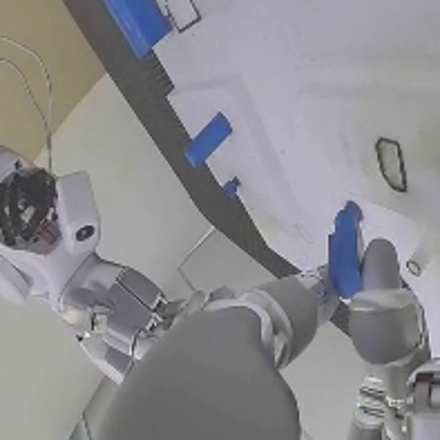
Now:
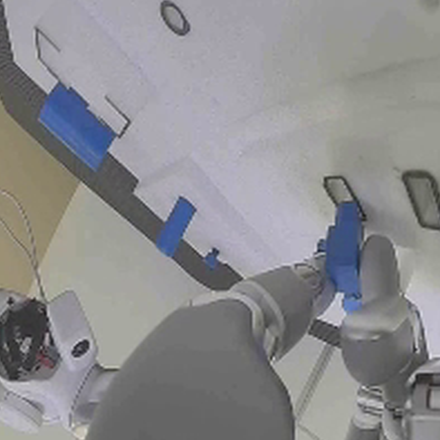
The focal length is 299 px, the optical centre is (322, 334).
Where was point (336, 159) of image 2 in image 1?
[396, 125]
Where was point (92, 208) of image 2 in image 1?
[109, 104]
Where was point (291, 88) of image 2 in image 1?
[377, 44]
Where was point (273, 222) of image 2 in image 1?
[308, 167]
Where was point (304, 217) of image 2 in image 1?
[344, 173]
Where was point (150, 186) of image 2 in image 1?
[189, 94]
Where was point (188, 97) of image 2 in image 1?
[265, 17]
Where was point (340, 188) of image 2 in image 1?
[391, 154]
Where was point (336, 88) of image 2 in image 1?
[415, 62]
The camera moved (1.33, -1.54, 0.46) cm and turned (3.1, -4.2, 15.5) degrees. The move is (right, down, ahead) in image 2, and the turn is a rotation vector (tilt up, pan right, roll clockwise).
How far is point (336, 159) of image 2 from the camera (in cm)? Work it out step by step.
In image 1: (396, 125)
Lens distortion: too large to triangulate
Estimated depth ≈ 10.1 cm
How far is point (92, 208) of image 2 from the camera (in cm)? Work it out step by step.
In image 1: (109, 104)
Lens distortion: too large to triangulate
Estimated depth ≈ 108.9 cm
